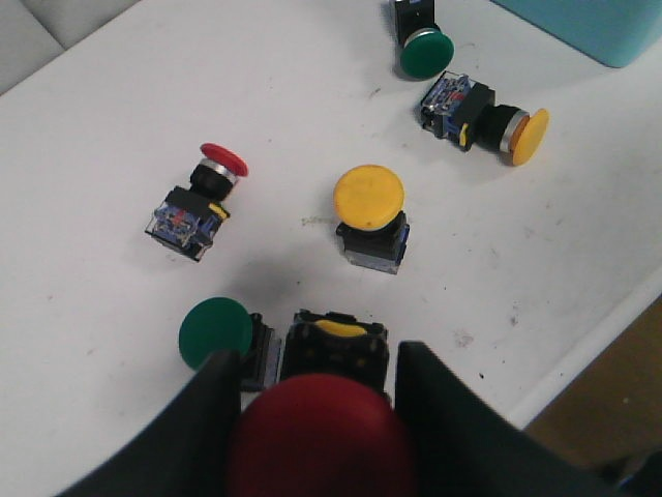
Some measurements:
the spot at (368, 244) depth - 27.9 centimeters
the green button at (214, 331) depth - 24.3 centimeters
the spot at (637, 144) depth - 32.5 centimeters
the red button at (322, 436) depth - 8.4 centimeters
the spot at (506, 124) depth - 30.1 centimeters
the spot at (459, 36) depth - 38.0 centimeters
